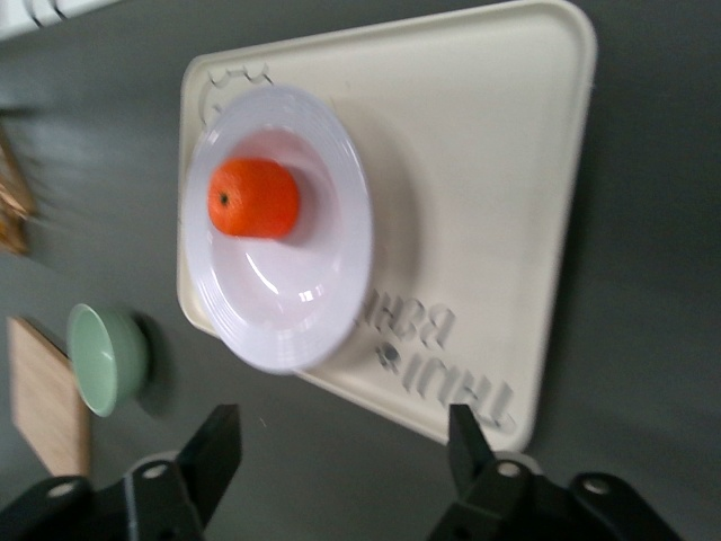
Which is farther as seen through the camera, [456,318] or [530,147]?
[456,318]

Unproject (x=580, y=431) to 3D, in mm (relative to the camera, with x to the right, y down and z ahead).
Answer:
(122, 89, 243)

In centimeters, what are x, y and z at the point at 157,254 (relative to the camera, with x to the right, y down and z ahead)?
(-24.5, -2.1, 51.5)

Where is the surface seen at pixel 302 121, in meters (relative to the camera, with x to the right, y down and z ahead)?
(-0.044, -0.109, 0.315)

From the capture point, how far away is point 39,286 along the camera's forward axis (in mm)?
777

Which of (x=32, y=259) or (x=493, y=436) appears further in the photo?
(x=32, y=259)

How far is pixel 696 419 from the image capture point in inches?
8.28

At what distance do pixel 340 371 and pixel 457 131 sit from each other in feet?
0.647

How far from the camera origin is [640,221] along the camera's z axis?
0.715 ft

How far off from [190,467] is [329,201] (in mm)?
241

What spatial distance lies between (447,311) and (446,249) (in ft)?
0.132

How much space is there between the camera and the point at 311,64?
34.0 centimetres

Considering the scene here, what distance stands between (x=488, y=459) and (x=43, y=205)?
86.3 cm

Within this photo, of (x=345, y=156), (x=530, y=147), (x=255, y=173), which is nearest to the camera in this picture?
(x=530, y=147)

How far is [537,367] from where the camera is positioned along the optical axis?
0.826 ft

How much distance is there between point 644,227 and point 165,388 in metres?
0.524

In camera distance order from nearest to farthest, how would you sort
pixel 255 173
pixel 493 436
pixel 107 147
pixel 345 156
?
pixel 493 436
pixel 345 156
pixel 255 173
pixel 107 147

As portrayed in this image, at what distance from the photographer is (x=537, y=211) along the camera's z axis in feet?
0.807

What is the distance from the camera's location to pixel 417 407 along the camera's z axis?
0.997 ft

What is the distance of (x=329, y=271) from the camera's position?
13.35 inches

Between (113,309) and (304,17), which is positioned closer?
(304,17)

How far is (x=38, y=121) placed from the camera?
0.711m

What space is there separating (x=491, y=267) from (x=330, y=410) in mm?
185
